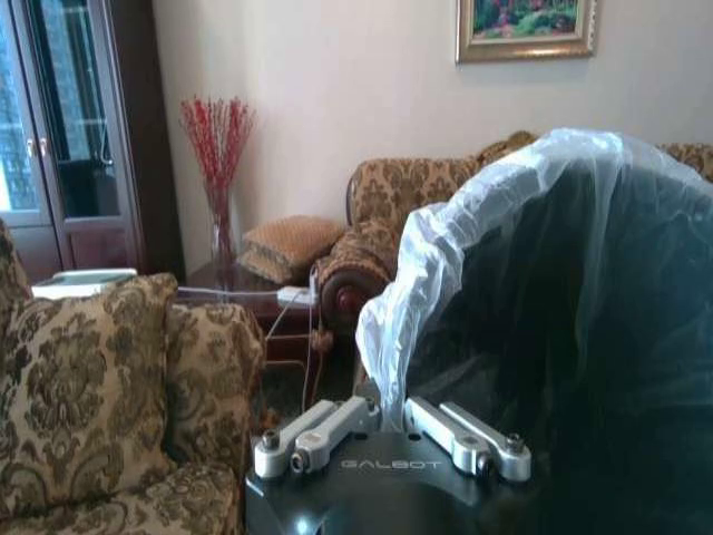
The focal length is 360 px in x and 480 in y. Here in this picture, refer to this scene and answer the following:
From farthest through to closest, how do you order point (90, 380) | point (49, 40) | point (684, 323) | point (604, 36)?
point (604, 36), point (49, 40), point (90, 380), point (684, 323)

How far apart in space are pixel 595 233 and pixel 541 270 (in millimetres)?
32

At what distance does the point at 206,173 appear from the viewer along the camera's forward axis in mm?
2060

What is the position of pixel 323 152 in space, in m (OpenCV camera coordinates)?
(-0.230, -0.538, 2.232)

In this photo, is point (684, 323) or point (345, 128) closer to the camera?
point (684, 323)

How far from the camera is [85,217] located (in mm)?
1939

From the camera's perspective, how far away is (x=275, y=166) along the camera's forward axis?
88.86 inches

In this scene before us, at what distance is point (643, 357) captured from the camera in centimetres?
21.8

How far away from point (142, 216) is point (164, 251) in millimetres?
247

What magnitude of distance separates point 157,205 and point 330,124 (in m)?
1.07

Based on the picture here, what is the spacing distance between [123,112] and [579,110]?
2529mm

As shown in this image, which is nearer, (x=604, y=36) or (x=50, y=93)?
(x=50, y=93)

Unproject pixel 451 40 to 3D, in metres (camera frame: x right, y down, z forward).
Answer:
(0.529, -0.993, 2.101)

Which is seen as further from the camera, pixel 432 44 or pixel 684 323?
pixel 432 44

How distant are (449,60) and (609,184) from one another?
7.099 feet

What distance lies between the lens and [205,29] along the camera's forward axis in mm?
2129

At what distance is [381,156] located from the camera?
2.22m

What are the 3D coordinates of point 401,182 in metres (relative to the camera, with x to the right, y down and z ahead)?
(0.219, -0.348, 1.949)

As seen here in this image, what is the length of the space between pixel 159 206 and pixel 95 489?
5.212ft

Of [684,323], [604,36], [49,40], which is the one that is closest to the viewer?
[684,323]

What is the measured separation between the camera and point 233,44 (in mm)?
2138

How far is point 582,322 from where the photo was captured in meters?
0.22

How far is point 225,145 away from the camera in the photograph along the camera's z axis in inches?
83.92
